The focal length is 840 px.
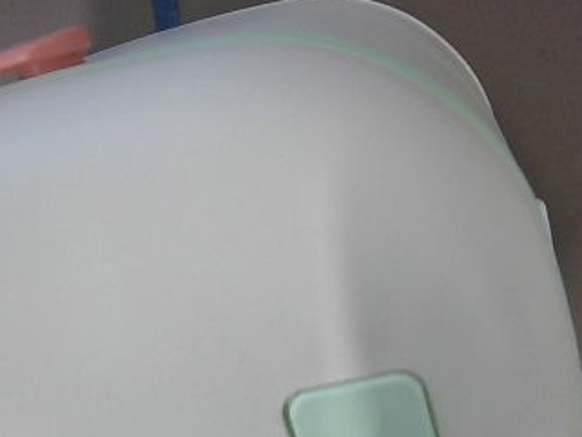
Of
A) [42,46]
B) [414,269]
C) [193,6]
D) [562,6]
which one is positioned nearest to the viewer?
[414,269]

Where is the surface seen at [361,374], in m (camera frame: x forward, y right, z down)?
(0.142, 0.012, 0.027)

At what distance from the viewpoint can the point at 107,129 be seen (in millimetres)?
146

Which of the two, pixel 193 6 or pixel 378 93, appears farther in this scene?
pixel 193 6

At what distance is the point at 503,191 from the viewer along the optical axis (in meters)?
0.15

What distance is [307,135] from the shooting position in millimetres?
139

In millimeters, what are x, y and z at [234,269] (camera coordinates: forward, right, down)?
(140, -9, 9)

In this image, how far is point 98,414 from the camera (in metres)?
0.15

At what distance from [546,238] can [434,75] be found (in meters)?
0.04

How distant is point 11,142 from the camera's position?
150 millimetres

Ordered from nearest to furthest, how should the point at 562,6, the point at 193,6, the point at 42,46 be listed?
the point at 42,46 → the point at 562,6 → the point at 193,6

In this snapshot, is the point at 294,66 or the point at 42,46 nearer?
the point at 294,66

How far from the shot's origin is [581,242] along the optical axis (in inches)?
12.40

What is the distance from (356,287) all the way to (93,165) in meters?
0.05

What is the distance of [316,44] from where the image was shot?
0.15m

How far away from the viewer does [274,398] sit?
5.73 inches

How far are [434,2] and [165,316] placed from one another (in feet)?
0.63

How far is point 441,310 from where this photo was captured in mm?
141

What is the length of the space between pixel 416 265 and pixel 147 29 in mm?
206

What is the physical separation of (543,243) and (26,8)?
23.7 cm

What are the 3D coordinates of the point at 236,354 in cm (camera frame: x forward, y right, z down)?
(14.4, -0.9, 2.3)

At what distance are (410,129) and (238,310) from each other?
0.04 m

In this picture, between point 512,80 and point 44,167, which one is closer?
point 44,167
